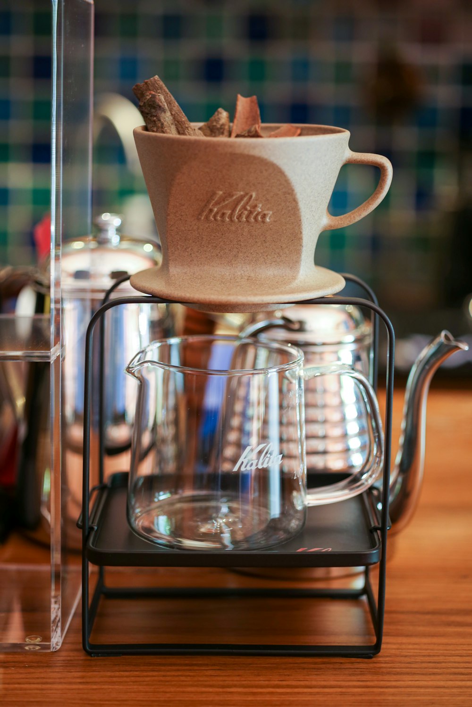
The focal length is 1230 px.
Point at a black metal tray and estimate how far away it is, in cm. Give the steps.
Position in the image: (307, 548)
Endpoints: (88, 536), (379, 538)
Size in pixels = √((379 − 88)² + (538 − 536)²) = 291 px
Real size ≈ 17.4 cm
Distance = focal length × real size / size in pixels = 1230 × 17.4 / 291 = 73.5 cm
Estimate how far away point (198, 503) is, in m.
0.741
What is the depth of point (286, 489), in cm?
72.9
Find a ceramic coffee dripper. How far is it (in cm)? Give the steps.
Position in the image: (245, 216)
Endpoints: (133, 275), (390, 175)
Size in pixels = √((390 − 133)² + (275 − 175)²) = 276 px
Real size ≈ 15.5 cm
Distance = focal length × real size / size in pixels = 1230 × 15.5 / 276 = 69.1 cm
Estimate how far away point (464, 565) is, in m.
0.858
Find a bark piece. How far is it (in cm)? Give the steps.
Position in the image: (170, 103)
Endpoints: (144, 81), (198, 136)
Size in pixels = √((198 − 144)² + (136 − 81)²) = 77 px
Real size ≈ 4.5 cm
Distance = focal length × real size / size in pixels = 1230 × 4.5 / 77 = 71.9 cm
